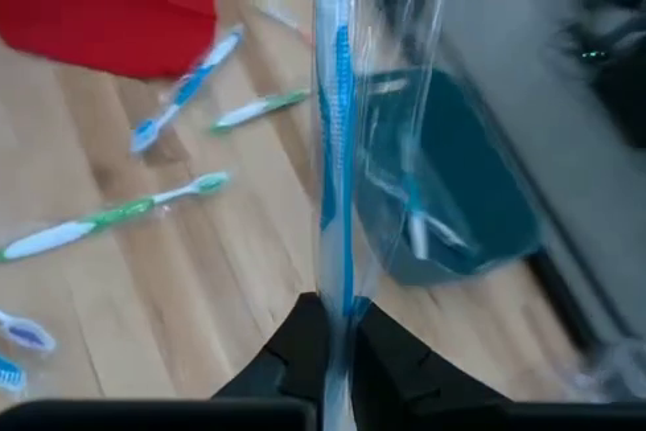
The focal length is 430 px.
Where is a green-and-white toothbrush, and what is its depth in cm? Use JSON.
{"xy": [110, 220], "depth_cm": 33.6}
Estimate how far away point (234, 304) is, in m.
0.35
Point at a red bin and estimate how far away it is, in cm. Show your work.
Pixel: (110, 32)
Opposite edges: (3, 40), (213, 40)
Size in the image = 213 - 3 = 210 px
Actual size: about 18.3 cm
Depth = focal length * actual size / size in the image = 430 * 18.3 / 210 = 37.5 cm
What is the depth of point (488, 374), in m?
0.41
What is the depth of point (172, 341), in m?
0.32
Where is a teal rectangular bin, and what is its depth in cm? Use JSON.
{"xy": [468, 198], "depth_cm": 45.3}
